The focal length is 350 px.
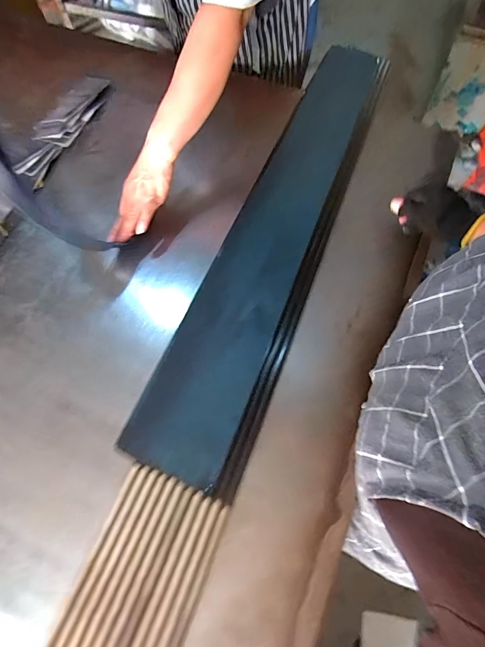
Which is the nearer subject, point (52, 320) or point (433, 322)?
point (433, 322)

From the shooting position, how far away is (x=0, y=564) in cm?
45.6

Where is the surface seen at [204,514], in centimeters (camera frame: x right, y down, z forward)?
(-5.0, 25.3, 46.0)

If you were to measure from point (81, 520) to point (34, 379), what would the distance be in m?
0.215

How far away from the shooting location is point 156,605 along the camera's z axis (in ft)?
1.412

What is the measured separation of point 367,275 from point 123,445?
0.466 metres

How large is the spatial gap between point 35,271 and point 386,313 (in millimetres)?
595

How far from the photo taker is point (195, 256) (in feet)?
1.974

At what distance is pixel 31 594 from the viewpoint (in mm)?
441

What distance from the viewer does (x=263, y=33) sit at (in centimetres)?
72.5

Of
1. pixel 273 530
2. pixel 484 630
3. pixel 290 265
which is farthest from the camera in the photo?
pixel 290 265

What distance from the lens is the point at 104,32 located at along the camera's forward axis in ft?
6.635

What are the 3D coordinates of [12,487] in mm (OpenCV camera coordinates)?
(-318, 227, 481)

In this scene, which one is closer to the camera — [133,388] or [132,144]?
[133,388]

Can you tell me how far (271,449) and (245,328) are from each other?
18.0 cm

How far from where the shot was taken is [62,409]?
1.693ft

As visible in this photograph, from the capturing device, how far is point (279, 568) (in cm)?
45.2

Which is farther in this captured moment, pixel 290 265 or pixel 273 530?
pixel 290 265

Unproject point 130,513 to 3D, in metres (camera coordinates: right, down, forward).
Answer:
(-0.149, 0.252, 0.461)

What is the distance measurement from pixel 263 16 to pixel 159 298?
2.021 feet

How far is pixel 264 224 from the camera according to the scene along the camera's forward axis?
0.628m

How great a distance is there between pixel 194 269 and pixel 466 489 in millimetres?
482

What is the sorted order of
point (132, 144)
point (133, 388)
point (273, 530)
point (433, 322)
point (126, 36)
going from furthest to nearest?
point (126, 36)
point (132, 144)
point (133, 388)
point (273, 530)
point (433, 322)
